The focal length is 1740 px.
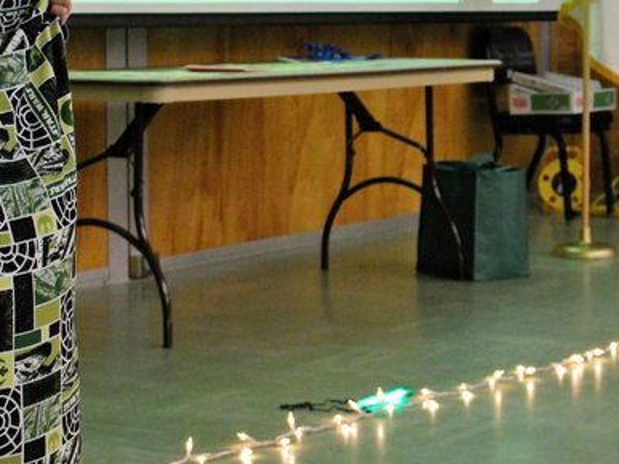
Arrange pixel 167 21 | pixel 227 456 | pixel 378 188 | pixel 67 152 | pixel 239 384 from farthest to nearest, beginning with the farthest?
pixel 378 188 > pixel 167 21 > pixel 239 384 > pixel 227 456 > pixel 67 152

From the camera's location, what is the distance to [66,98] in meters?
2.20

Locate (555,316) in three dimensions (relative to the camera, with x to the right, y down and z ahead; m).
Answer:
(0.73, 0.25, 5.11)

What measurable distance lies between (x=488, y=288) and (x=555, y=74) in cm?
228

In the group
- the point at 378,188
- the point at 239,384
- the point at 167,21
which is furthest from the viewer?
the point at 378,188

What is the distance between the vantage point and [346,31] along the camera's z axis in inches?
268

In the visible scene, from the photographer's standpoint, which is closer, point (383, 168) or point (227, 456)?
point (227, 456)

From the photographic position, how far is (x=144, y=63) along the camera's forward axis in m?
5.90

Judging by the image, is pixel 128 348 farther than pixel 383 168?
No

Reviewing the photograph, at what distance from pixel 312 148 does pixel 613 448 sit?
330cm

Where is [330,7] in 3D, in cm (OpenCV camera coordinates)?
(8, -83, 639)

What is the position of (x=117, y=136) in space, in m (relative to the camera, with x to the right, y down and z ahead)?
(-0.64, -0.32, 5.88)

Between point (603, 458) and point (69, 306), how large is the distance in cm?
163

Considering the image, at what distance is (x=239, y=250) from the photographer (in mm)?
6376

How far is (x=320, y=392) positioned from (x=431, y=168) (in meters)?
1.85

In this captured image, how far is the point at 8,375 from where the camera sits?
2063 millimetres

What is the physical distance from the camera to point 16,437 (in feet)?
6.77

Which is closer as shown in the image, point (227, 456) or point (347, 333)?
point (227, 456)

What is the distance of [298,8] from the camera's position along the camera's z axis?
20.4 ft

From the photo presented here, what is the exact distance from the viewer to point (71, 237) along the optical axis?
2169 mm

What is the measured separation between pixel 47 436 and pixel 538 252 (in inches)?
178

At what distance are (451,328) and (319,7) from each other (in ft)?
5.93

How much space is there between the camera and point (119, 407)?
158 inches
